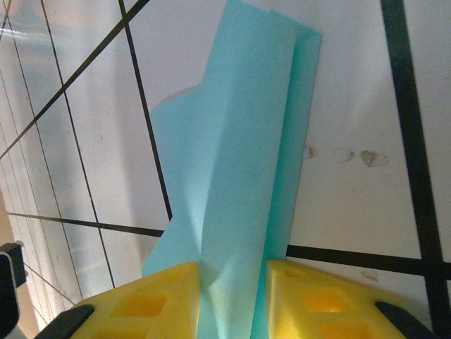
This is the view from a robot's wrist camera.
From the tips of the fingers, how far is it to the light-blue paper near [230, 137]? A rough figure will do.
~5 centimeters.
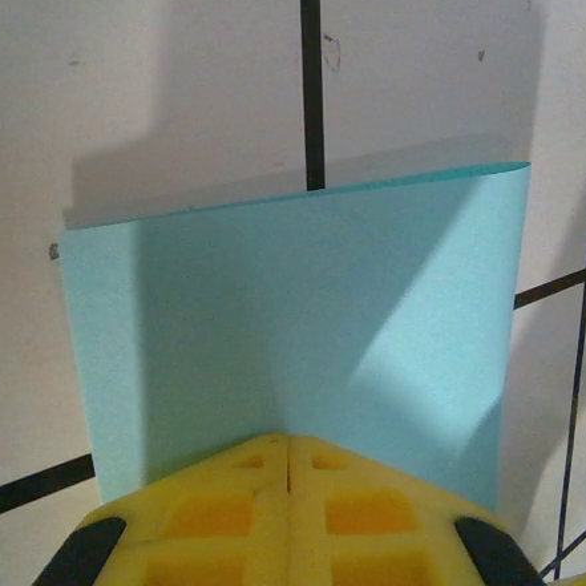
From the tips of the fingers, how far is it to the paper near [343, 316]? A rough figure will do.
~3 centimeters.
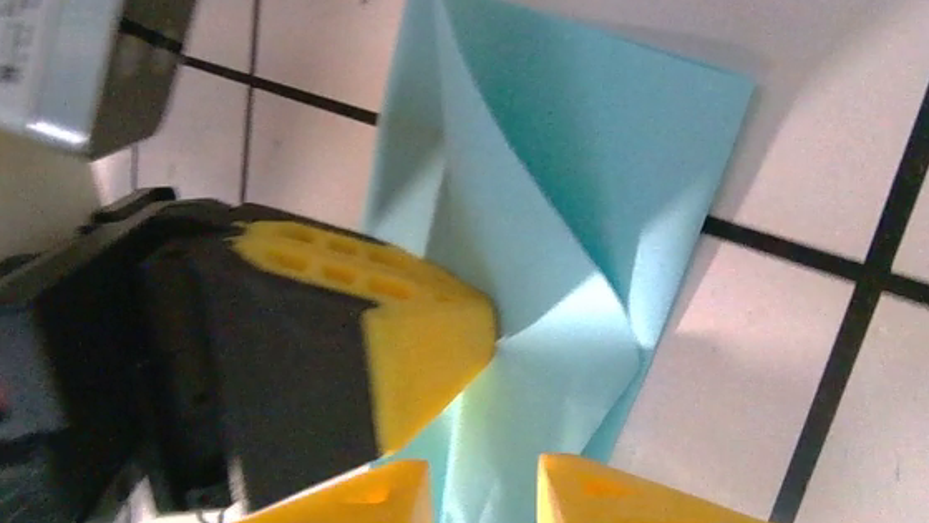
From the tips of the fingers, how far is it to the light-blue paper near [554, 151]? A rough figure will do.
~8 centimeters.
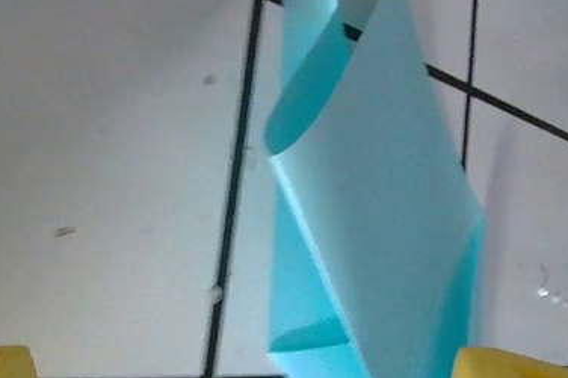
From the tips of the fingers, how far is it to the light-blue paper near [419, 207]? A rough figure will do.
~11 centimeters.
